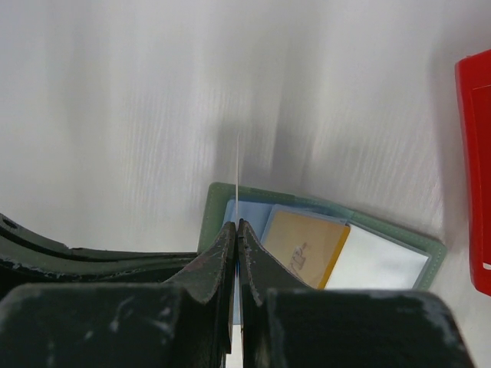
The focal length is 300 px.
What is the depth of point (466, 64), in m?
0.144
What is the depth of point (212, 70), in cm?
22.4
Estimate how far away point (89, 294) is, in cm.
3.3
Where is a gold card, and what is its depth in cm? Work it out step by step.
Location: (305, 243)
Edges: (266, 235), (337, 258)
Span in the image = √((337 − 266)² + (258 − 235)²) = 75 px
Real span ≈ 5.2 cm
Distance = focal length × real span / span in the image = 300 × 5.2 / 75 = 20.8 cm
